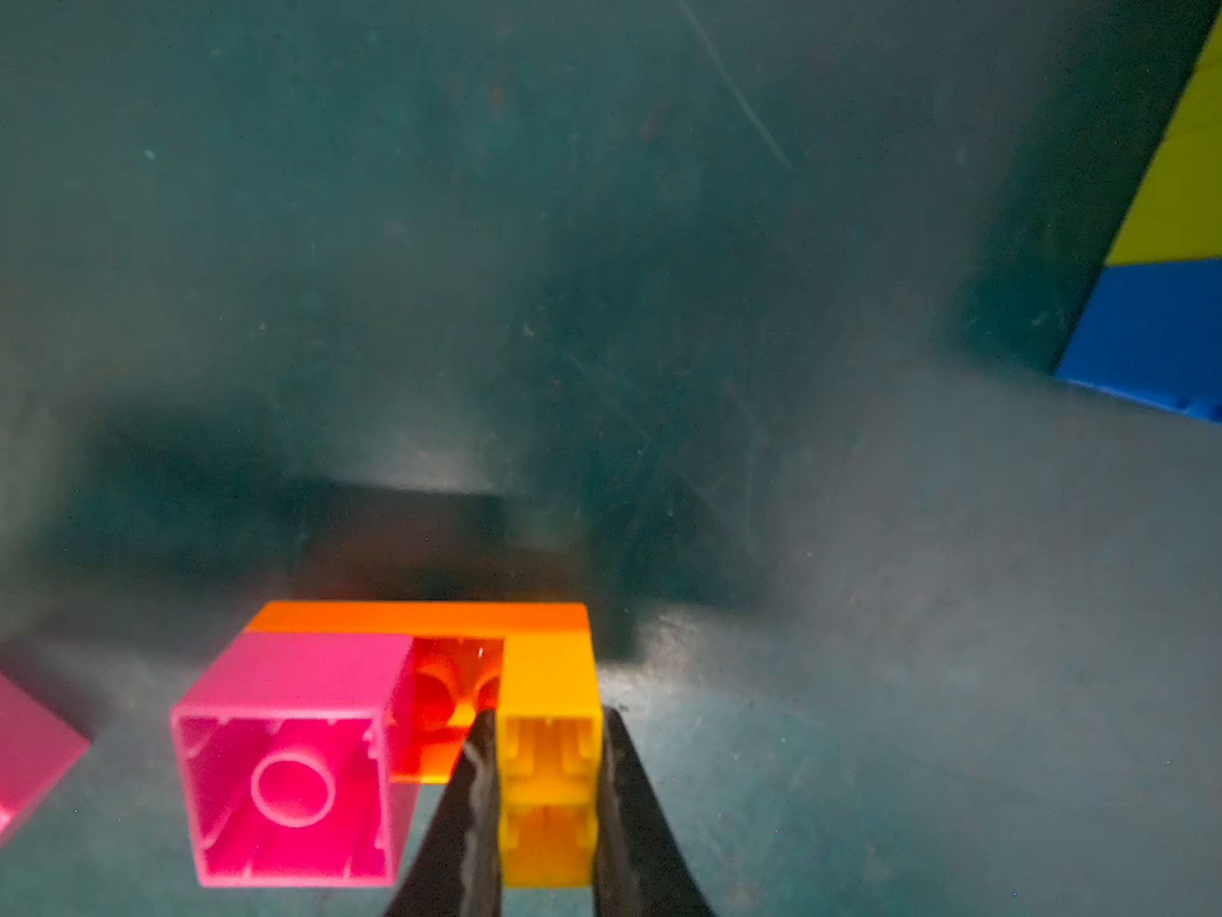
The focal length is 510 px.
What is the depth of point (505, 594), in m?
0.111
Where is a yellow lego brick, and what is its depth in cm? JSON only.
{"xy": [550, 714], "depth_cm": 7.3}
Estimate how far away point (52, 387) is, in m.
0.105
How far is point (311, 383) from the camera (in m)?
0.102
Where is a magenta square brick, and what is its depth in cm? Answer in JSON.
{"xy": [290, 727], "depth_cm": 8.3}
